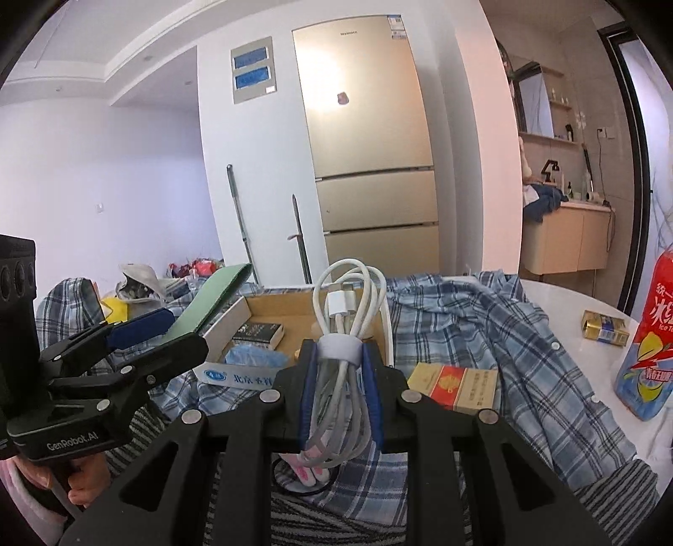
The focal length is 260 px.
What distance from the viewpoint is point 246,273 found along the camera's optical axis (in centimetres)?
14.8

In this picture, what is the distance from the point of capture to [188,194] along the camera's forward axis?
2.940m

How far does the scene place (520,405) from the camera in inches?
6.66

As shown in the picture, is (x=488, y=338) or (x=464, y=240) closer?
(x=488, y=338)

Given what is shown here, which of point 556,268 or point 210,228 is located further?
point 210,228

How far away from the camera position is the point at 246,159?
1564mm

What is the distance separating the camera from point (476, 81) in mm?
817

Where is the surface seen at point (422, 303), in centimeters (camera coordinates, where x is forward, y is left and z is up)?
(40.6, -14.3, -3.8)

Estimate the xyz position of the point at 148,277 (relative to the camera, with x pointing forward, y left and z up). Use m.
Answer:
(0.477, 0.424, 0.007)

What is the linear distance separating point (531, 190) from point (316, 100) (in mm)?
1137

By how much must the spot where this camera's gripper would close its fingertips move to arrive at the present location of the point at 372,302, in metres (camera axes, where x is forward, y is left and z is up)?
(0.004, -0.018, 0.025)

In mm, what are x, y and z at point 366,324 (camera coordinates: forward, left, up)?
(127, -16, -22)

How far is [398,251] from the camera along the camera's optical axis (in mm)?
1138

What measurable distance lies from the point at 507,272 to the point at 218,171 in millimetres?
1973

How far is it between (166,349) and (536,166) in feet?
6.537

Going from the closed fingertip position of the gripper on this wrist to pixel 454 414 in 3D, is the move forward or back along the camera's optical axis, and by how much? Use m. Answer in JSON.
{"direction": "back", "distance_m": 0.061}

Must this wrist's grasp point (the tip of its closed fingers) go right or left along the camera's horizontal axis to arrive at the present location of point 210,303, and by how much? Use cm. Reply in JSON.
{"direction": "left", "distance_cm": 7.4}

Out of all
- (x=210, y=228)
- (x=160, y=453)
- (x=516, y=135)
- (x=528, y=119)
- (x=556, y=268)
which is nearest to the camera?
(x=160, y=453)

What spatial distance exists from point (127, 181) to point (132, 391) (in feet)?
10.284

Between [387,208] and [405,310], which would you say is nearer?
[405,310]

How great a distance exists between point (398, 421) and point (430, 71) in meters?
1.873

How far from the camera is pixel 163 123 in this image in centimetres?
232.2

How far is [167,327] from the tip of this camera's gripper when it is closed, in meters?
0.139

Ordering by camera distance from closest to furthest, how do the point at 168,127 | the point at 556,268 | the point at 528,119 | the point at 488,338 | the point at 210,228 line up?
1. the point at 488,338
2. the point at 556,268
3. the point at 528,119
4. the point at 168,127
5. the point at 210,228

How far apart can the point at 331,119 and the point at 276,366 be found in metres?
1.047

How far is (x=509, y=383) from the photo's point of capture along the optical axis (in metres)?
0.199

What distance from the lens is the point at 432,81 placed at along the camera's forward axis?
1.204 meters
